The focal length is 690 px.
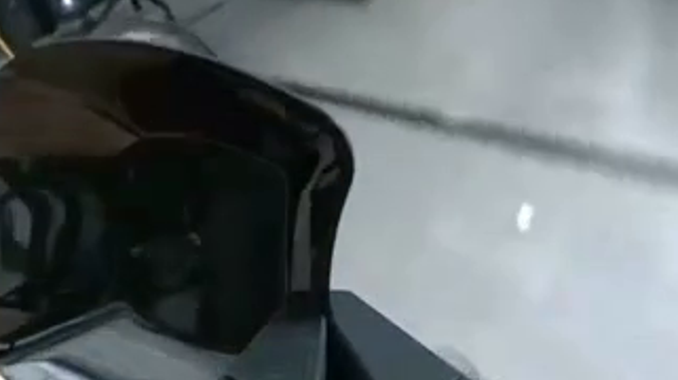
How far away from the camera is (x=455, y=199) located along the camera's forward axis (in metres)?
1.92

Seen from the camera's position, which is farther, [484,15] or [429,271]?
[484,15]

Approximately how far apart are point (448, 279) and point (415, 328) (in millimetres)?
167

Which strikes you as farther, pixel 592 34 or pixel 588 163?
pixel 592 34

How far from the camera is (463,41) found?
259.8 centimetres

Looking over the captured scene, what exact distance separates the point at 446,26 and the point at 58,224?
2697 millimetres

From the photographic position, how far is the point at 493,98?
2.25m

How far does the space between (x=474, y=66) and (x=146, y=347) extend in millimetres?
2390

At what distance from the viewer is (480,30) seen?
2.63 m

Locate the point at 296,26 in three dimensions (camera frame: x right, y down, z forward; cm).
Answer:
(-19.4, -72.3, 303.5)

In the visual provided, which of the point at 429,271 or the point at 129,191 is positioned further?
the point at 429,271

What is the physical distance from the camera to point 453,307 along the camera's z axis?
1615 millimetres

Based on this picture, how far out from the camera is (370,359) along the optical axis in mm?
80

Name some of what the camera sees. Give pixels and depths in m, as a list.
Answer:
- shiny black plate [151, 210]: 0.133 m

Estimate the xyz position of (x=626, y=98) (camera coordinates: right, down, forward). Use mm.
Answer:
(837, -269, 2113)

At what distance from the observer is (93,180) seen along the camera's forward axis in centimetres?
13.5

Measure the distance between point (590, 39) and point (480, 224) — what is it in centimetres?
97.4

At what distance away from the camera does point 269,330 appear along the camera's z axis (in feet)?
0.29
